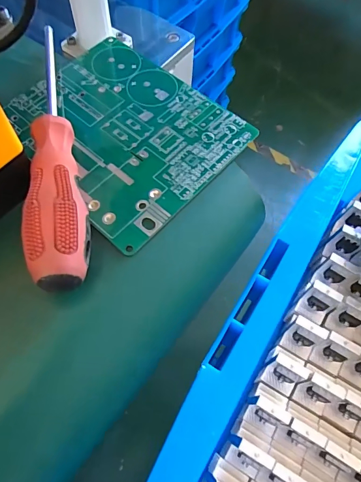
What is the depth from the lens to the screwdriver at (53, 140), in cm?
21.2
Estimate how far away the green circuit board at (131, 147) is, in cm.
24.1
